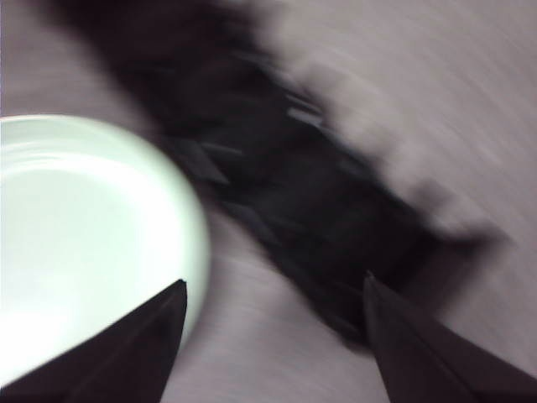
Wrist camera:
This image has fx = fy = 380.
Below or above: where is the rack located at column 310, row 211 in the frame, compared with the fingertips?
above
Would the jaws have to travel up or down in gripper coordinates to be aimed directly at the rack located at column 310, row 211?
down
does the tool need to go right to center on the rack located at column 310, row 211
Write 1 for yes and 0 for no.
1
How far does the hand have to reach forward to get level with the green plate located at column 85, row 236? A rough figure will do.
0.14 m
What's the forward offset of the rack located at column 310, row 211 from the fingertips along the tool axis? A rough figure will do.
0.16 m
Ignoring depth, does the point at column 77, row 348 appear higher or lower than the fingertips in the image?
lower
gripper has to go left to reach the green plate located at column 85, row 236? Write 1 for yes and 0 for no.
1
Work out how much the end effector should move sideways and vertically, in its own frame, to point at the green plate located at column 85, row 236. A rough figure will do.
left: 0.14 m / down: 0.05 m
